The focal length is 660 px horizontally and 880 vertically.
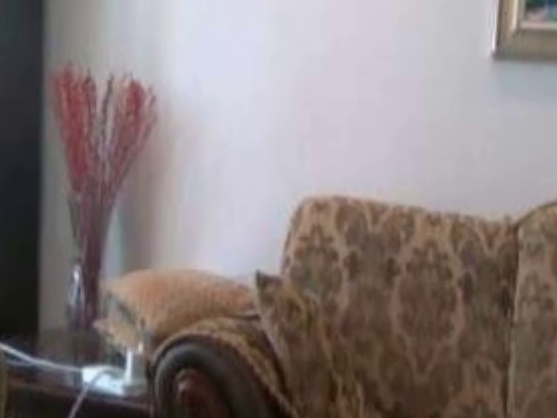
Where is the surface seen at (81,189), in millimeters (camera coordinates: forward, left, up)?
(2449, 702, 45)

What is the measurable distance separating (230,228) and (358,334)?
70.6 cm

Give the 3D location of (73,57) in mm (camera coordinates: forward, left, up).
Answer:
(2721, 797, 438)

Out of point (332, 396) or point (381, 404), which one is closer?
point (332, 396)

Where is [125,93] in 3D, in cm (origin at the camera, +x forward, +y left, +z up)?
(257.0, 56.4, 31.7)

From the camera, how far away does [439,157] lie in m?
2.26

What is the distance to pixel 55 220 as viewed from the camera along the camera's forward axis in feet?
8.95

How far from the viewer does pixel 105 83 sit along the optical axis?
2.66 metres

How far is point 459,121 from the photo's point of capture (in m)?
2.24

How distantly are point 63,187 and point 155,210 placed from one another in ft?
1.38

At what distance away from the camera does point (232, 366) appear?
4.993ft

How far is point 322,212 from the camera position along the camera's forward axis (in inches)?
82.66

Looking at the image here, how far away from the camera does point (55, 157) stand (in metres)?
2.74

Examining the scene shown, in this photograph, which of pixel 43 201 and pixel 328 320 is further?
pixel 43 201

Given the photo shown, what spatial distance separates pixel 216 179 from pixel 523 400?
1.27 m

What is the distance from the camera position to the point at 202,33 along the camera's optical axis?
100.52 inches

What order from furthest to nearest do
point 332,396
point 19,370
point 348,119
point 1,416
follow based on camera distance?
point 348,119 > point 19,370 > point 332,396 > point 1,416

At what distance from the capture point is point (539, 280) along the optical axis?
6.115ft

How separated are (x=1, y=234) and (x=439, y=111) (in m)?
1.65

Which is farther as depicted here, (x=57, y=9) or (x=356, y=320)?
(x=57, y=9)

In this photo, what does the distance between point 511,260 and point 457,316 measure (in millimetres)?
210

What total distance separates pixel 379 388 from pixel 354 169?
2.186ft

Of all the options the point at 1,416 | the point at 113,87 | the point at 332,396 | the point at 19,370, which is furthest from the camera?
the point at 113,87
